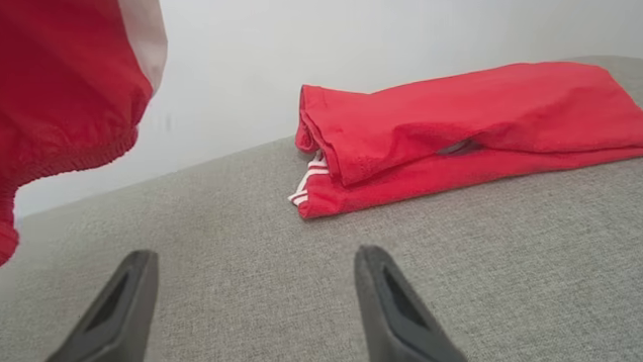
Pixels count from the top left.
Distance from camera: which is greater, pixel (115, 354) or pixel (293, 268)? Tell me briefly.
Answer:
I'd go with pixel (293, 268).
How far into the scene is pixel (276, 127), counting from the camera? Tell me briefly.
Answer:
Looks like 0.601 m.
What depth would a depth sensor at the camera report for pixel (503, 0)? Tell me briefly.
Answer:
Roughly 0.576 m from the viewpoint.
How much farther than pixel (620, 131) is pixel (241, 131) from the camera? Tell me briefly.
Answer:
Pixel (241, 131) is 0.294 m farther back.
